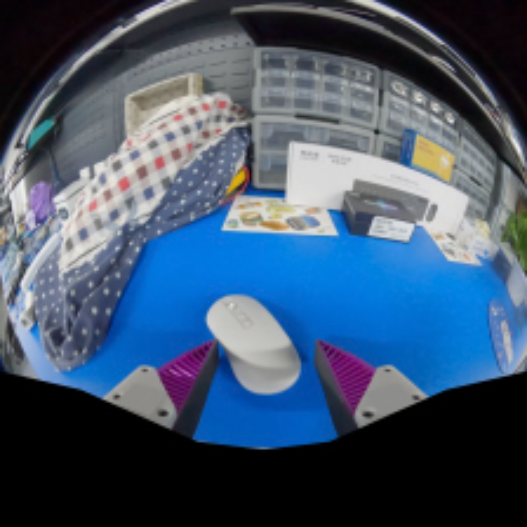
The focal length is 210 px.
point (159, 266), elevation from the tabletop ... 0.0 inches
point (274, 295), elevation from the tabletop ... 0.0 inches
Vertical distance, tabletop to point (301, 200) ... 0.6 inches
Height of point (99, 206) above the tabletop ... 3.9 inches
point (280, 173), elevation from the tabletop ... 2.1 inches
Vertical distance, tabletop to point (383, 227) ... 1.1 inches
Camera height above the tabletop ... 7.9 inches
